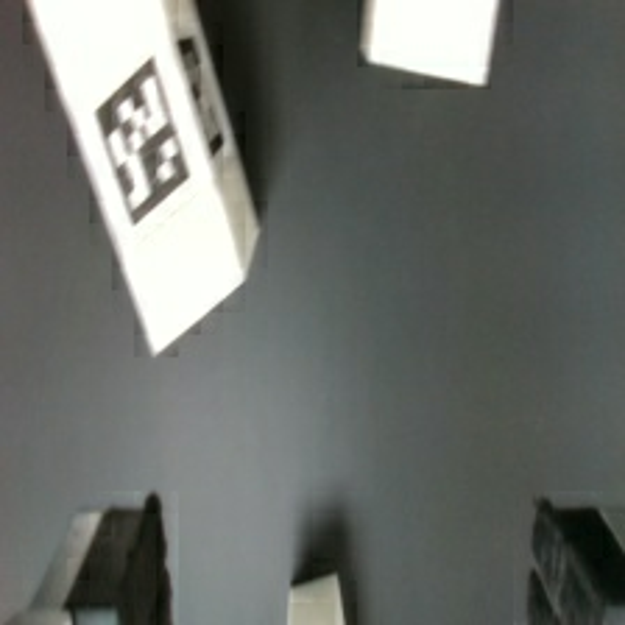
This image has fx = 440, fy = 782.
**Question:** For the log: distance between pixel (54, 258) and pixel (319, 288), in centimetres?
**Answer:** 9.6

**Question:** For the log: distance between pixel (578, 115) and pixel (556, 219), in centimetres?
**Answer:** 2.0

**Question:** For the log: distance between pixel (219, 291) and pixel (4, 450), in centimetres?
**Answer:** 11.4

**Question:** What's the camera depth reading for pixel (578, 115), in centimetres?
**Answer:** 14.7

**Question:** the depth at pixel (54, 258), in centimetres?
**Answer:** 16.0

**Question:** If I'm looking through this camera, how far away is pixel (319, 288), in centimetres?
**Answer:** 16.1

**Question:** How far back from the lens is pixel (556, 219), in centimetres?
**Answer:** 15.4

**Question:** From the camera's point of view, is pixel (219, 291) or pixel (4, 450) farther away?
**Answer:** pixel (4, 450)

